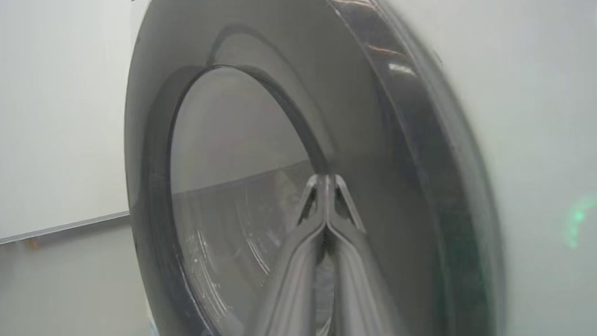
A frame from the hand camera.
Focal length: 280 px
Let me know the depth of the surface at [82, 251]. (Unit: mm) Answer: 1066 millimeters
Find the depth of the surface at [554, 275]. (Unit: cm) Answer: 12.0 centimeters
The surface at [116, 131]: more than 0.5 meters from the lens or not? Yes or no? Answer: yes
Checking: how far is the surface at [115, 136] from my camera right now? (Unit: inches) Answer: 44.3 inches
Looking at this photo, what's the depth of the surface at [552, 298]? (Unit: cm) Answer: 12.4 centimeters
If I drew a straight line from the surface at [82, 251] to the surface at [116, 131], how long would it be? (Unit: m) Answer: 0.474 meters
